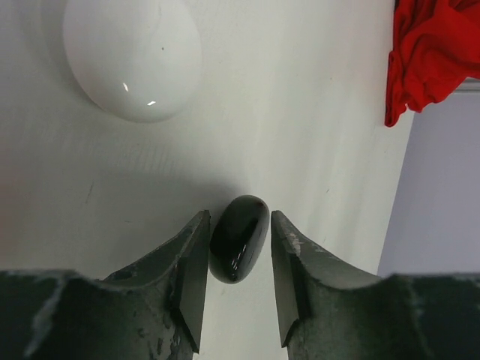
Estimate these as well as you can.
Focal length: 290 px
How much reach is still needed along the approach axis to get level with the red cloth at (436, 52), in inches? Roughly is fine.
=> Approx. 11 inches
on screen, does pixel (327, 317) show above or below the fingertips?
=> Below
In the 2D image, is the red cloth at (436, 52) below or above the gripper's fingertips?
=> Above
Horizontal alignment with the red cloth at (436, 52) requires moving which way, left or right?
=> Right
